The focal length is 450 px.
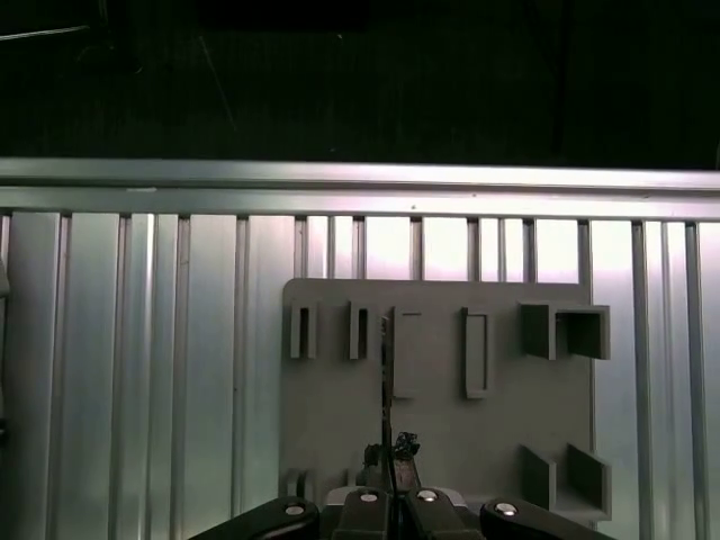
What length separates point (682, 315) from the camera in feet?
1.02

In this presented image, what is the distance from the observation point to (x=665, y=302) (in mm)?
312

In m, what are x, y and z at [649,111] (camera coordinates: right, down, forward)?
(0.767, -0.432, 1.166)

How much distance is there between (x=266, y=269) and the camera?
0.986 ft

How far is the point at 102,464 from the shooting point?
290 mm

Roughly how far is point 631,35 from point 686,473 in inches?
50.24

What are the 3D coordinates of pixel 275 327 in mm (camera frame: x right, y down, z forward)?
(-57, 35, 298)

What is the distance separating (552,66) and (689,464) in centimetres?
113.1

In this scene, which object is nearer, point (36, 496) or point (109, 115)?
point (36, 496)

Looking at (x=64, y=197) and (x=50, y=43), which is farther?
(x=50, y=43)

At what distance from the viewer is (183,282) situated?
29.9cm

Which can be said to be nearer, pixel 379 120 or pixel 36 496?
pixel 36 496

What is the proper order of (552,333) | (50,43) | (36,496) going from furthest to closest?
1. (50,43)
2. (36,496)
3. (552,333)

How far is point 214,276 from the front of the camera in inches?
11.77

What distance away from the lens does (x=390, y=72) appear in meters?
1.15

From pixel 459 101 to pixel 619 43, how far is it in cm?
46.9

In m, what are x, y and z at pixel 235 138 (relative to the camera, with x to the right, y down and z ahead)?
(-0.314, -0.343, 1.121)

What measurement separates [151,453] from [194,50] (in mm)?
1132

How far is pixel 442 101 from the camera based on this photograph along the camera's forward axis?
3.768 ft

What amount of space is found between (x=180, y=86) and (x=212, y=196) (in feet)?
3.27

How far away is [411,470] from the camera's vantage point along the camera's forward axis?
0.14 metres

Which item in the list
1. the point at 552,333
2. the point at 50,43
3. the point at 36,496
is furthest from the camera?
the point at 50,43

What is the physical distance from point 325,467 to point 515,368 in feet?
0.47
